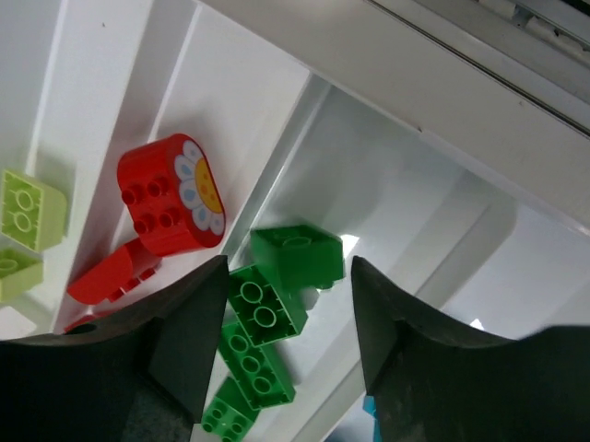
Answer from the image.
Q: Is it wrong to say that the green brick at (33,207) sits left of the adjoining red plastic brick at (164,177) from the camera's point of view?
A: No.
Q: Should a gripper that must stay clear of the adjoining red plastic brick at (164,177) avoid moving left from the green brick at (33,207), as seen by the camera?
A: No.
